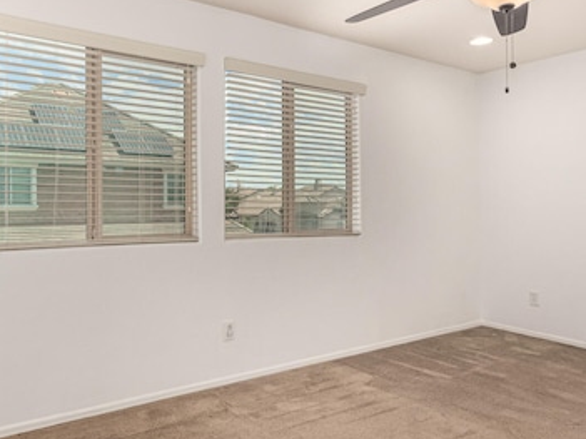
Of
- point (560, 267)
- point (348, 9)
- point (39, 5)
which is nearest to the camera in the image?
point (39, 5)

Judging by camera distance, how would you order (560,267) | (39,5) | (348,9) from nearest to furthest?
1. (39,5)
2. (348,9)
3. (560,267)

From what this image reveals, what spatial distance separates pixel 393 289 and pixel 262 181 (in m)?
1.57

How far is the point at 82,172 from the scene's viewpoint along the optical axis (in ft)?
9.39

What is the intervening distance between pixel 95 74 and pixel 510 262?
12.9ft

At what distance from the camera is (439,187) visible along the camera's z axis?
186 inches

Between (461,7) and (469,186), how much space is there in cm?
210

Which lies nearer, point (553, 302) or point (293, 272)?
point (293, 272)

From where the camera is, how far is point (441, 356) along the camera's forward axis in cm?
405

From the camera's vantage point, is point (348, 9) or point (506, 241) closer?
point (348, 9)

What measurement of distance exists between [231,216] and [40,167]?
1227 mm

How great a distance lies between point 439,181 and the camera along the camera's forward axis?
4.73 m

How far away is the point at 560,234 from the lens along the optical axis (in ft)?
14.7

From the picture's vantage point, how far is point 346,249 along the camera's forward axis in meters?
4.05

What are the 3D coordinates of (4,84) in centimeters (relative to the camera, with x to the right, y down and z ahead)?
(-151, -71, 259)

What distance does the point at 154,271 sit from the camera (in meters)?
3.08

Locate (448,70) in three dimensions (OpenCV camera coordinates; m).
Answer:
(1.45, -1.40, 4.78)

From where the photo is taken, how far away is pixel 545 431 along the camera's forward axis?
2.71 metres

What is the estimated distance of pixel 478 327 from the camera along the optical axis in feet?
16.3

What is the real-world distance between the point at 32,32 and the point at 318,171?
2150mm

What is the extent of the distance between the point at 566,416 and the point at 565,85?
2820 mm

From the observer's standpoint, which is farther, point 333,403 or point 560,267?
point 560,267

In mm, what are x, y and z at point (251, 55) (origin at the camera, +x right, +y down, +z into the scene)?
(-292, -1133, 3477)
